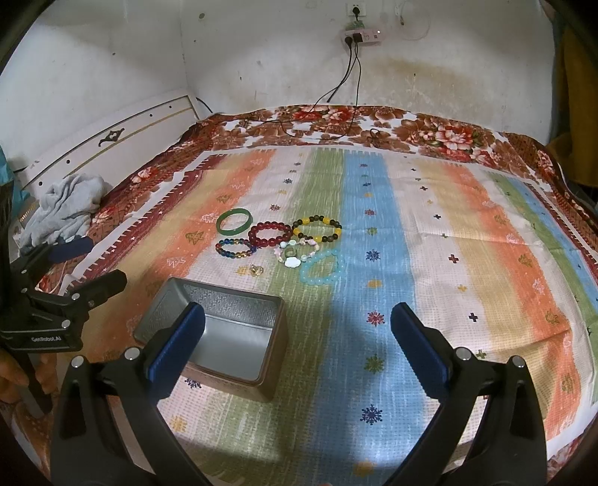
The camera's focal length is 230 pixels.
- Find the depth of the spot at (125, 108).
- 687 millimetres
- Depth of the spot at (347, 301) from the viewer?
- 284 millimetres
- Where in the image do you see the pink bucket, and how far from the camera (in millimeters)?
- I can't tell, because I don't see any pink bucket.
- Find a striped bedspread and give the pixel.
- (467, 232)
